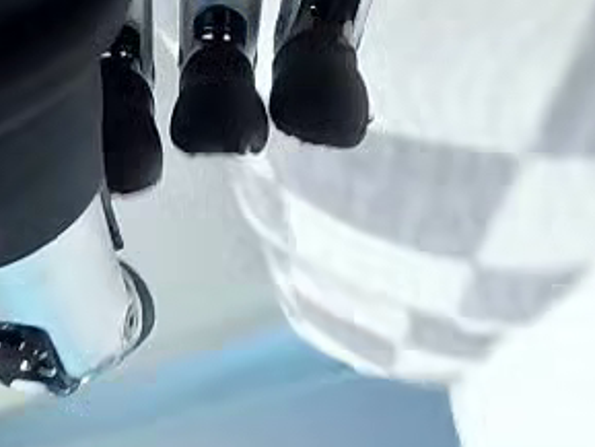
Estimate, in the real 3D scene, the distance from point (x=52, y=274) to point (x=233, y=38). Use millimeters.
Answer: 68
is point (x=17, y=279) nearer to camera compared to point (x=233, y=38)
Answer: Yes.
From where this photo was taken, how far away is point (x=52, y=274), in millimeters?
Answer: 82
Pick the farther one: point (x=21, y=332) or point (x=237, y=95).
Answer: point (x=237, y=95)
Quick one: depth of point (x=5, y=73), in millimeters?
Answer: 53
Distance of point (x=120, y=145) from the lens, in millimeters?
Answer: 108
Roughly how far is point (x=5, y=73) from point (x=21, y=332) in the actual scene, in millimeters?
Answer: 49
